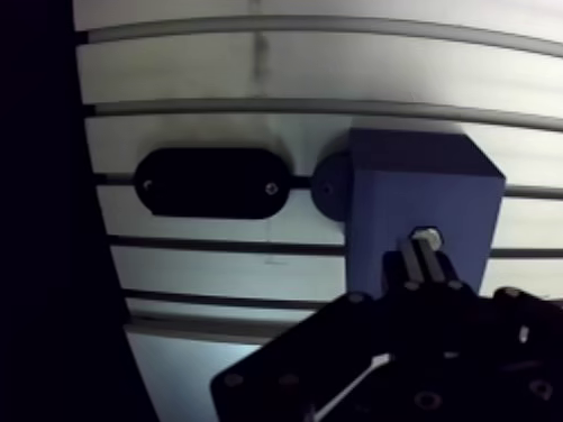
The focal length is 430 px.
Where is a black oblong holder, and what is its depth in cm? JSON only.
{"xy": [197, 182], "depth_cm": 26.0}
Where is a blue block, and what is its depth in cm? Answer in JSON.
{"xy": [427, 179], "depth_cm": 19.8}
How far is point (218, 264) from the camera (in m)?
0.303
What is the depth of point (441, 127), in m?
0.257
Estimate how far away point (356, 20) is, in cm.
23.2
